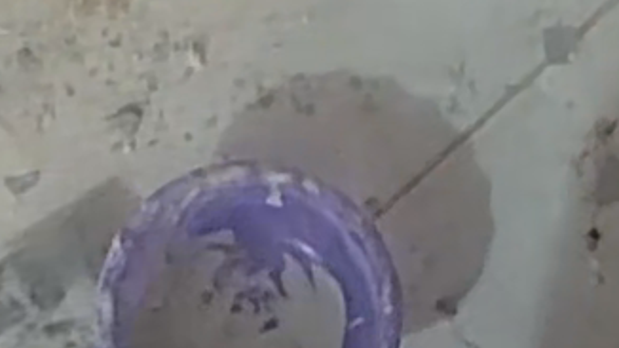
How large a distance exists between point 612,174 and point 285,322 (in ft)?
0.543

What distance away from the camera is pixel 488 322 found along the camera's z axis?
593 millimetres

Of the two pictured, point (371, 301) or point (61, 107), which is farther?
point (61, 107)

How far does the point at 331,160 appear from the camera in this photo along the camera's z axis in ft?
1.961

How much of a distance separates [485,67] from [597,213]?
85 millimetres

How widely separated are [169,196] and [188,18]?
0.096 metres

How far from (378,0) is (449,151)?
0.077 meters

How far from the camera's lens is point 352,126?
1.954ft

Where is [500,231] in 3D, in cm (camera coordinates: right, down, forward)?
(8.9, 2.6, 59.0)

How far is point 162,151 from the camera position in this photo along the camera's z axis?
607 millimetres

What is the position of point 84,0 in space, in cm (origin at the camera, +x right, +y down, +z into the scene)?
(-10.7, -8.2, 60.7)

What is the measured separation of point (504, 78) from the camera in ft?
1.920

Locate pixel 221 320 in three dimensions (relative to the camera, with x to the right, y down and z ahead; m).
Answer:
(-0.042, 0.069, 0.598)

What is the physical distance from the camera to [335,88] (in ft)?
1.957

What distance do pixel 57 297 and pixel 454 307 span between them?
0.184m

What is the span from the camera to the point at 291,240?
593 millimetres

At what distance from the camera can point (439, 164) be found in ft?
1.934

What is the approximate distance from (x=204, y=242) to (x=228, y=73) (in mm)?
81

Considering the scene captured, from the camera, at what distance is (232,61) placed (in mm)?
602
